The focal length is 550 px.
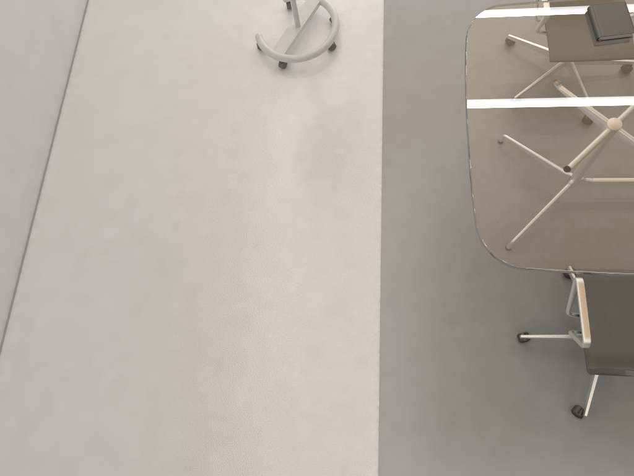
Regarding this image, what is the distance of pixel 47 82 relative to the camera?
3.46 meters

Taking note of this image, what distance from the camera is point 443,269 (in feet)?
9.62

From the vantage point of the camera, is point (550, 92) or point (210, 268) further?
point (210, 268)

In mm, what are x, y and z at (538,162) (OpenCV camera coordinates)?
(935, -319, 2312)

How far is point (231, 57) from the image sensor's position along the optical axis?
3.60 metres

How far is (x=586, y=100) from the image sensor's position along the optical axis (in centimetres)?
239

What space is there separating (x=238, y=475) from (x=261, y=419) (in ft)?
0.92

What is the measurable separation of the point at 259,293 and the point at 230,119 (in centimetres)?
114

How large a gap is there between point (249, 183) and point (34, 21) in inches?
64.8

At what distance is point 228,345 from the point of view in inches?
115

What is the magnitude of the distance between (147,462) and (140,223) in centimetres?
132

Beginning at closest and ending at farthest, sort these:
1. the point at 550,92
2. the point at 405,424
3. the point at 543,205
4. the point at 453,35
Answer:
the point at 543,205
the point at 550,92
the point at 405,424
the point at 453,35

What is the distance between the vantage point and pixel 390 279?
2.95m

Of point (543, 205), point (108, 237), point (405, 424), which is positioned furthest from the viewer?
point (108, 237)

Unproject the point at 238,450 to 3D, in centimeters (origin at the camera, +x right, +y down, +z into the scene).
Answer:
(-39, 105, 273)

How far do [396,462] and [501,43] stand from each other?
2026mm

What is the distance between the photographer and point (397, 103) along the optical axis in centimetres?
333

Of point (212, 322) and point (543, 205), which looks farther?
point (212, 322)

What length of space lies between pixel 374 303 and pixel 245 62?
1799 millimetres

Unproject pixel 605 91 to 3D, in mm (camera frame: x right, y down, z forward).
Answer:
(1259, -638, 2394)

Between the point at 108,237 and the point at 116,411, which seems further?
the point at 108,237

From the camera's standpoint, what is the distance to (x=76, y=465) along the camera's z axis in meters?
2.79

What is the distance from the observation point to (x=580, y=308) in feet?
7.08
